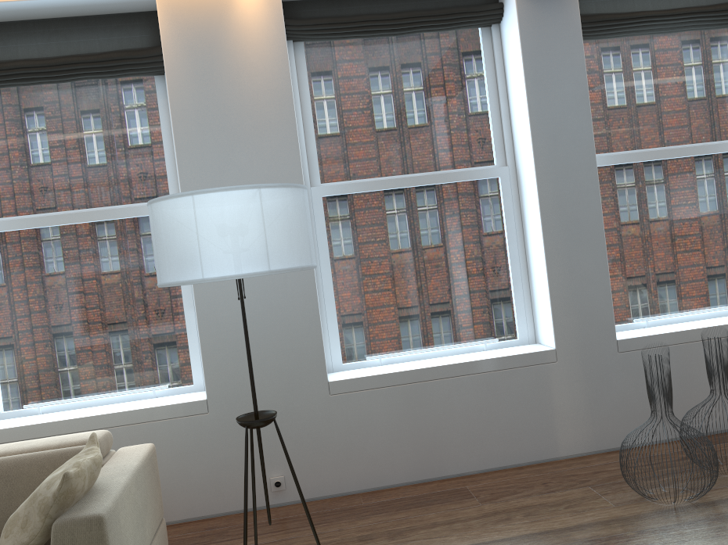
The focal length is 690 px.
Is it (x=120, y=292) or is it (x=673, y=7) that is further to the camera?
(x=673, y=7)

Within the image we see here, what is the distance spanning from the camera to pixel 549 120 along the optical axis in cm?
418

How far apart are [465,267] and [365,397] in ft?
3.55

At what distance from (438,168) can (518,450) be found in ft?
6.02

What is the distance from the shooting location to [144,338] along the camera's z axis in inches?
168

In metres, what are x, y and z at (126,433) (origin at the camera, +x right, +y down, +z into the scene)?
(-1.33, 0.91, 3.94)

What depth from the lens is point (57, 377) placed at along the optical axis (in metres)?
4.21

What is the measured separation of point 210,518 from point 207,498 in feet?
0.37

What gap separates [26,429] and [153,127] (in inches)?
74.5

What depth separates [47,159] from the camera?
4.22m

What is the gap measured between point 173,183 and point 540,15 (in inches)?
96.9

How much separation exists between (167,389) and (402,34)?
2656mm

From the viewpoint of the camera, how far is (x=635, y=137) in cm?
463

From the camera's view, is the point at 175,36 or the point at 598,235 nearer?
the point at 175,36

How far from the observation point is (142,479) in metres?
3.12

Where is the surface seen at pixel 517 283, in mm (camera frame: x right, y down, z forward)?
(999, 71, 4511)

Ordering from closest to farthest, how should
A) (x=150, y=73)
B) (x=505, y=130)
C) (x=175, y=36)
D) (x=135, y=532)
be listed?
(x=135, y=532) → (x=175, y=36) → (x=150, y=73) → (x=505, y=130)

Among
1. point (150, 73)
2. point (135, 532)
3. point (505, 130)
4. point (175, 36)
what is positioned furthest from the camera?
point (505, 130)

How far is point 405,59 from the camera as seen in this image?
445cm

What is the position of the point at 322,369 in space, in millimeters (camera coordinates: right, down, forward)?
(-239, 565, 4052)

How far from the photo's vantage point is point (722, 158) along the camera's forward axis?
184 inches

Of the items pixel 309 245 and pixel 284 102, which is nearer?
pixel 309 245

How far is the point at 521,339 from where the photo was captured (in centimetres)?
452
